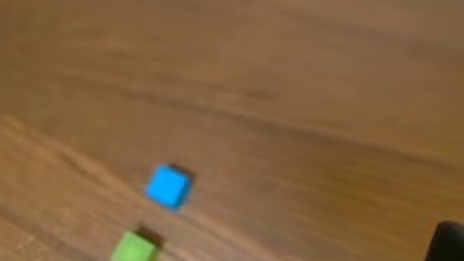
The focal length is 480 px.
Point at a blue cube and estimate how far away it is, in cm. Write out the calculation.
Pixel: (166, 184)
Endpoints: (151, 176), (189, 195)
Size in pixels = sqrt((189 - 151)^2 + (195 - 176)^2) = 42 px
Actual size: about 3.5 cm
Distance = focal length * actual size / size in pixels = 480 * 3.5 / 42 = 40.0 cm
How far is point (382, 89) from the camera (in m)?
0.413
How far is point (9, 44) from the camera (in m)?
0.506
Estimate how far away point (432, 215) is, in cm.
36.7
